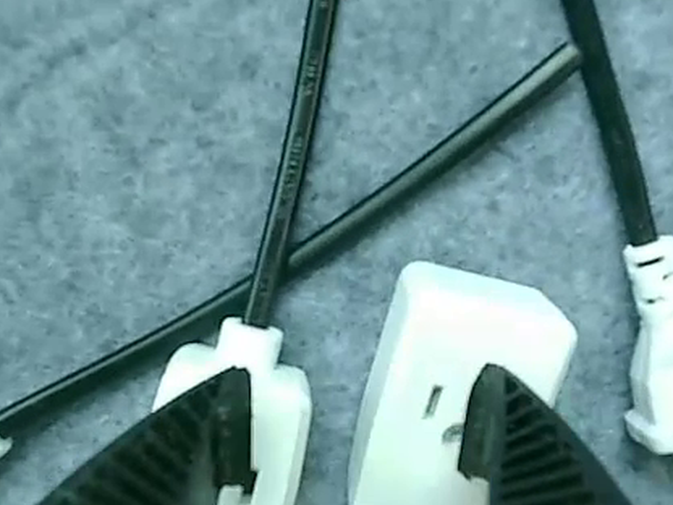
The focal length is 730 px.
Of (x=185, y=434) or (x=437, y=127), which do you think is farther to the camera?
(x=437, y=127)

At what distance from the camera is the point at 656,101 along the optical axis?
0.158 m

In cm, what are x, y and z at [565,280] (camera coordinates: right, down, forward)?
(5.0, 0.6, 16.2)

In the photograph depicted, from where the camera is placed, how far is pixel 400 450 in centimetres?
14.6

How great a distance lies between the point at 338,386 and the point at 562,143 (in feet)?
0.233

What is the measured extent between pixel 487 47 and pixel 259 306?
0.237ft

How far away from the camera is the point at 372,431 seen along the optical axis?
145 mm

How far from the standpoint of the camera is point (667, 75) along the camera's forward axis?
0.157 m

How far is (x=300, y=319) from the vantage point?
159 mm

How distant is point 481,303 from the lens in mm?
143

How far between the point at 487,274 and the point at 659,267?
3.4cm

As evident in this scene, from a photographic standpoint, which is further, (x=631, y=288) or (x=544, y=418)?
(x=631, y=288)

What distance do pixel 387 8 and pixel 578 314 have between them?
7.8 centimetres

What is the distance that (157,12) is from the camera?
15.0 centimetres

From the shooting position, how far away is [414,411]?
14.5 centimetres

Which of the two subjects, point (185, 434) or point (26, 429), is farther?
point (26, 429)

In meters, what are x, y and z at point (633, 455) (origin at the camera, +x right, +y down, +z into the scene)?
(0.067, 0.046, 0.168)

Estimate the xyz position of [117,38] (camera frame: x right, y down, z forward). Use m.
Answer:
(-0.046, -0.045, 0.150)

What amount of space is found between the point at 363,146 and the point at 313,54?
0.071 ft

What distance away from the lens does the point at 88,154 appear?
0.154 m

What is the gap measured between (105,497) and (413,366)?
0.067m
